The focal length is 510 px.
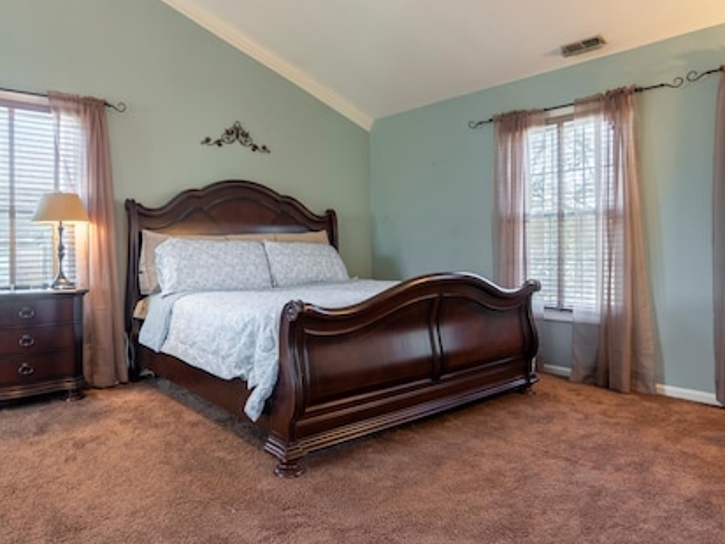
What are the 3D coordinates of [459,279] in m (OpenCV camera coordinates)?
(0.56, 0.05, 2.98)

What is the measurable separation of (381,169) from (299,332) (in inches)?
135

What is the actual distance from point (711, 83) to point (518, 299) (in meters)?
1.84

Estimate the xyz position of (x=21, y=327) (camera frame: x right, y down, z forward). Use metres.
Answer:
(-2.15, 0.35, 3.13)

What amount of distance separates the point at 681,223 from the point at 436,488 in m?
2.58

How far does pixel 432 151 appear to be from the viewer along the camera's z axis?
16.0 ft

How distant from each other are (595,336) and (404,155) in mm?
2507

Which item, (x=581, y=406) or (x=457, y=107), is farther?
(x=457, y=107)

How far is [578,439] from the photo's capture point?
107 inches

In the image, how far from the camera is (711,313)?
3373mm

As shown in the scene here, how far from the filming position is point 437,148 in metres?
4.84

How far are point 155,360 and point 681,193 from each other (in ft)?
12.6

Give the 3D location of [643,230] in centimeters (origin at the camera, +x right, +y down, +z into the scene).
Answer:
(196, -29, 360)

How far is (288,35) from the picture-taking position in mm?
4384

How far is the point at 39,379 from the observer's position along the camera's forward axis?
3.20 m

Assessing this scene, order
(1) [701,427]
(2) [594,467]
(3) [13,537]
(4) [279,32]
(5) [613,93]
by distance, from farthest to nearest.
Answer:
(4) [279,32] > (5) [613,93] > (1) [701,427] > (2) [594,467] > (3) [13,537]

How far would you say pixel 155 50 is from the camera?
408cm

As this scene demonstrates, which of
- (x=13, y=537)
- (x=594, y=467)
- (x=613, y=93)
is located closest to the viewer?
(x=13, y=537)

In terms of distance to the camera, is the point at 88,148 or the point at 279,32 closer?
the point at 88,148

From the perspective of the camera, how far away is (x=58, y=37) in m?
3.62

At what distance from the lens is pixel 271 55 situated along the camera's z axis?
471 centimetres

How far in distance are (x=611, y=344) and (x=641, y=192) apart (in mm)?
1094
